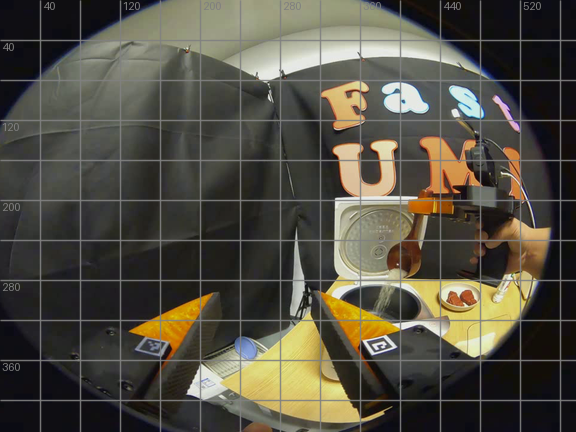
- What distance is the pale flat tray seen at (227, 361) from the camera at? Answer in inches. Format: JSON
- {"result_in": 33.6}
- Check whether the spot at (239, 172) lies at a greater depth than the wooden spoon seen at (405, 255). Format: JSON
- {"result": true}
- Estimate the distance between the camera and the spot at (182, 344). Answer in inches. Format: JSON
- {"result_in": 2.5}
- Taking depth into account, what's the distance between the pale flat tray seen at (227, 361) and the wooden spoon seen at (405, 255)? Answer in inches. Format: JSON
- {"result_in": 50.2}
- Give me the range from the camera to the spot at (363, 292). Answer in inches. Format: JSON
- {"result_in": 17.5}
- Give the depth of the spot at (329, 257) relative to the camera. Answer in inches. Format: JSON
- {"result_in": 44.6}
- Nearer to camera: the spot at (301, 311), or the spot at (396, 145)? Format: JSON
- {"result": "spot at (396, 145)"}
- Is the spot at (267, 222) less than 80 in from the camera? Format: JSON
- {"result": true}
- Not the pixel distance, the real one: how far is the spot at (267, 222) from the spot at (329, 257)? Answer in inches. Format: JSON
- {"result_in": 18.7}
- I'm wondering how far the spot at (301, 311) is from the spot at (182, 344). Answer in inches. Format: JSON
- {"result_in": 55.9}
